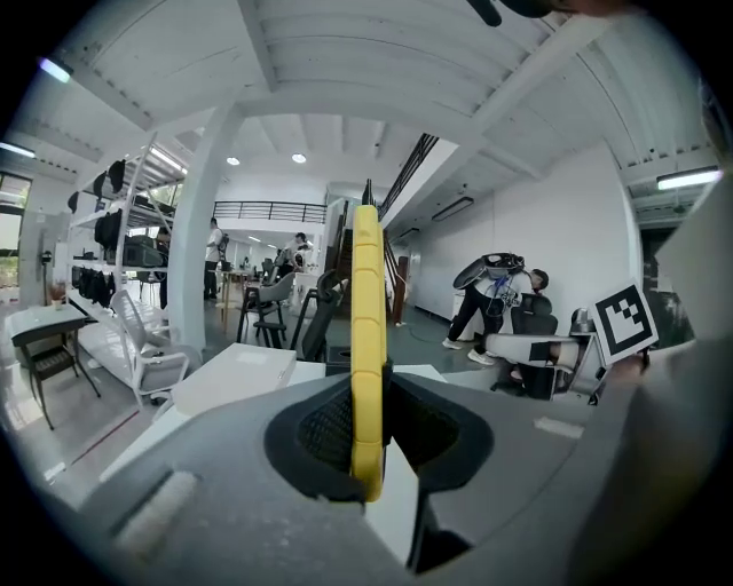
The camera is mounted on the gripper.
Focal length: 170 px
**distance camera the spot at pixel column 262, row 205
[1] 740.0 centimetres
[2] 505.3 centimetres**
2

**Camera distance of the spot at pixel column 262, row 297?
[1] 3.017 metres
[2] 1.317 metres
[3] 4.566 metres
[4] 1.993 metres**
2

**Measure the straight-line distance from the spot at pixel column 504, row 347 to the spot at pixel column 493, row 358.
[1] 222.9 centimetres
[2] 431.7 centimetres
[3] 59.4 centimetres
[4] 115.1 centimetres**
1

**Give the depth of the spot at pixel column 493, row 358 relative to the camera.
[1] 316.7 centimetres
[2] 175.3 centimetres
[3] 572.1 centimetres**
2

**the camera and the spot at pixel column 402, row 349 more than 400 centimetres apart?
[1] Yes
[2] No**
2

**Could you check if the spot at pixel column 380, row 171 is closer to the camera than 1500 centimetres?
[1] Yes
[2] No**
1

